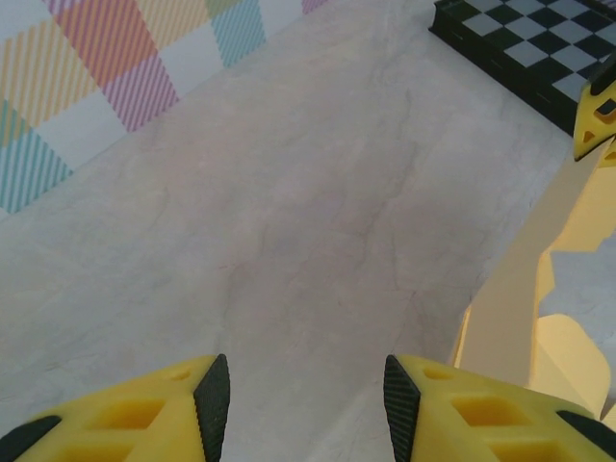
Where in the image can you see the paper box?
[505,308]

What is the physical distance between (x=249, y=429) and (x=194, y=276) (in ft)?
0.531

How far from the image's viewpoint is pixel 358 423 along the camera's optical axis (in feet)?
1.059

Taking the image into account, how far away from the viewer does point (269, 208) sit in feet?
1.449

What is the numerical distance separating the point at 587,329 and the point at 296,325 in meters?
0.271

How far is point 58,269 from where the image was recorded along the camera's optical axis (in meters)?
0.420

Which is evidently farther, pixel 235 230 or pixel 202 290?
pixel 235 230

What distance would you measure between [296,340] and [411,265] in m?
0.141

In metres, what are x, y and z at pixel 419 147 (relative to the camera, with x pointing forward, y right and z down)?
(0.471, 0.146, -0.106)

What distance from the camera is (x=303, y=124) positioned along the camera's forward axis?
0.506 metres

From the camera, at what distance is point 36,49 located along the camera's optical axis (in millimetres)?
385

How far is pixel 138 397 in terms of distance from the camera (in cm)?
6.9

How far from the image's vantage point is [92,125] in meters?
0.473

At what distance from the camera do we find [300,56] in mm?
579

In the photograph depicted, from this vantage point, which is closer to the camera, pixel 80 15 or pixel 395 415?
pixel 395 415

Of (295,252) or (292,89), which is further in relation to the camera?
(292,89)

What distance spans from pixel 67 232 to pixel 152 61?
9.46 inches

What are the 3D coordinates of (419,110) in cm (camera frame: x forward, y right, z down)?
(50.4, 15.6, -16.3)
